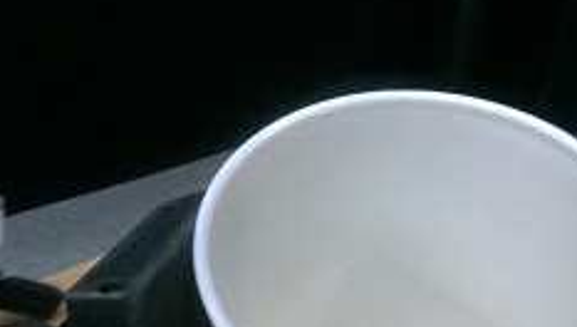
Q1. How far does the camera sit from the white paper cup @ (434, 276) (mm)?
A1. 126 millimetres

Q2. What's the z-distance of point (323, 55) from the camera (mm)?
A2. 1304 millimetres

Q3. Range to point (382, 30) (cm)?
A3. 136.3 centimetres

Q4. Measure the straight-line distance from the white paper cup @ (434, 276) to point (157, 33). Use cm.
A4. 104.0 centimetres

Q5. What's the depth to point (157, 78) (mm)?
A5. 1130 millimetres

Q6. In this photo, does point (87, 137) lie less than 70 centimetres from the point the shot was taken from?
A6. no

